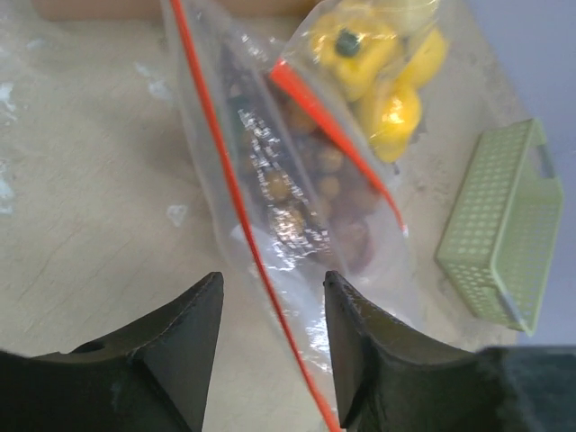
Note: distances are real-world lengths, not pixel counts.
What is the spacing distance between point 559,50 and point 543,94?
0.112m

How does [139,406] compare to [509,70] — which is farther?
[509,70]

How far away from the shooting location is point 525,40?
614 millimetres

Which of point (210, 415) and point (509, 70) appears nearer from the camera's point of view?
point (210, 415)

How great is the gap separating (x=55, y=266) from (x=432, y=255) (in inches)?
17.87

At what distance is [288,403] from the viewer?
1.103 ft

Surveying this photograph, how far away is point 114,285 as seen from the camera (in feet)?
0.781

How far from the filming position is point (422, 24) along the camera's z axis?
303mm

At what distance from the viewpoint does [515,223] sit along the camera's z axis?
2.195 ft

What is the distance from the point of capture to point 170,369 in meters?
0.080

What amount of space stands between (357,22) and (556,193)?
0.572 meters

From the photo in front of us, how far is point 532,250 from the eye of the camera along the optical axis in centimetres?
61.8

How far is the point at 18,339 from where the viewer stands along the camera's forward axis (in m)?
0.205

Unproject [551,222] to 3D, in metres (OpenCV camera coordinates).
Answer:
(0.471, 0.007, 0.630)

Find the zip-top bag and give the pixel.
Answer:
[297, 207]

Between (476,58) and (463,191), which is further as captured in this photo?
(476,58)

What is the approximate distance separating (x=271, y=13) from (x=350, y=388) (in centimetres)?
31.9

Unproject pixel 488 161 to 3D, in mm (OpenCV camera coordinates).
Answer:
(311, -91, 551)
